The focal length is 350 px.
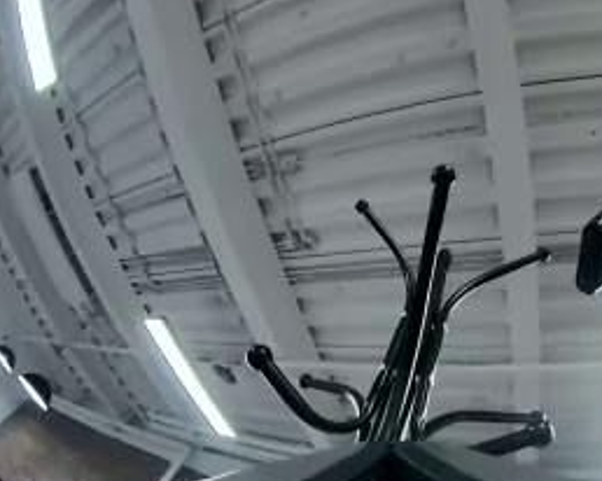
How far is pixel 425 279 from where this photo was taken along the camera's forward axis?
29.8 centimetres

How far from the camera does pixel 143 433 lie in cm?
418.7

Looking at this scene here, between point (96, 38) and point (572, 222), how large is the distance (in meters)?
3.429

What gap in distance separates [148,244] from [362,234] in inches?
78.63

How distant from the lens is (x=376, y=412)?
0.288 meters

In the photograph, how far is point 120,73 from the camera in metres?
2.468

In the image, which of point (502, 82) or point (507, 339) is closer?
point (502, 82)

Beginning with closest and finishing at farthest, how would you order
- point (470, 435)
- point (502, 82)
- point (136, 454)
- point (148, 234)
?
point (502, 82)
point (470, 435)
point (148, 234)
point (136, 454)

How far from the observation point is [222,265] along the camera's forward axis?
2228 mm

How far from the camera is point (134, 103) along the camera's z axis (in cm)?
251.3

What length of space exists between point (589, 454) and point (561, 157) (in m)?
2.380

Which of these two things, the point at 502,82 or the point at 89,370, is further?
the point at 89,370

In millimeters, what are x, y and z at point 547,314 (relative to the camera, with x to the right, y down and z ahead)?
(1398, 419, 1667)

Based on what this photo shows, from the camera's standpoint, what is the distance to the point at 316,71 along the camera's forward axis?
1.803 metres

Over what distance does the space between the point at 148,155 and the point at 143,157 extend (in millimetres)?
60

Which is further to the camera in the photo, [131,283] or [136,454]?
[136,454]

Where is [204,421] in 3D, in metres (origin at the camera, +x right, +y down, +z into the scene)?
(-1.137, 1.960, 3.665)

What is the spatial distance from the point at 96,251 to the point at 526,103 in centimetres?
363.6

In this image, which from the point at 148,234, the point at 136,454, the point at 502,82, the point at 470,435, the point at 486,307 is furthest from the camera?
the point at 136,454

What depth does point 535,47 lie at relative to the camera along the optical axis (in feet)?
4.048

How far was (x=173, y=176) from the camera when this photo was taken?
2602 mm

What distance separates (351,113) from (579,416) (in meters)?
2.551

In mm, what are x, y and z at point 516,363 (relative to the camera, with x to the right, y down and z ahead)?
(1168, 682, 1621)
